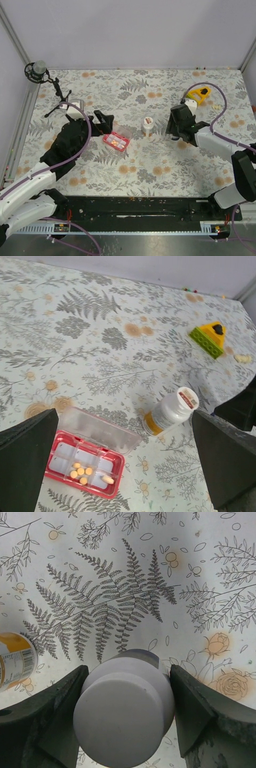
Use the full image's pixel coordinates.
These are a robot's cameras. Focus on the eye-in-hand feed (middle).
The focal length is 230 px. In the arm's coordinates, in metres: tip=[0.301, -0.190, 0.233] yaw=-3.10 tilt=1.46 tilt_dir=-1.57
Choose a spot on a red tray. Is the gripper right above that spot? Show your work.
Red tray: pixel (60, 463)
Where the gripper would land: (66, 477)
Error right in the image ≈ -0.009 m
Error up in the image ≈ 0.020 m
Image right, in the arm's axes = (cos(yaw), sin(yaw)) = (cos(-3.10), sin(-3.10)) = (-0.999, -0.042)
Image up, in the arm's axes = (-sin(yaw), cos(yaw)) = (0.042, -0.999)
Move = error right · image right + error up · image up = -0.009 · (-0.999, -0.042) + 0.020 · (0.042, -0.999) = (0.010, -0.020) m
Target = tip + move = (0.301, -0.190) + (0.010, -0.020) = (0.311, -0.210) m
Distance to move = √(0.010² + (-0.020)²) = 0.022 m
Lined up (within 0.02 m)? 0.022 ≥ 0.02, so no
